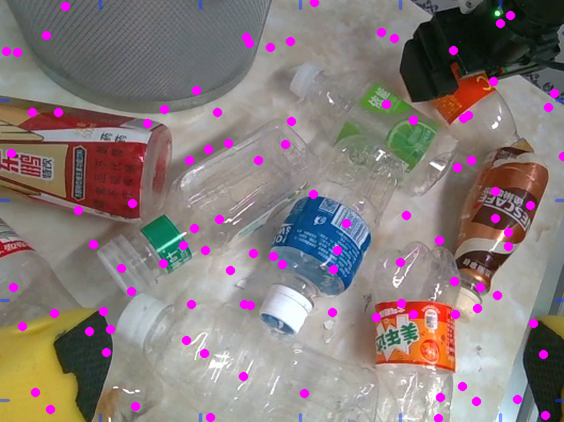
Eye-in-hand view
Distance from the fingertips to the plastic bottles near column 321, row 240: 188 mm.
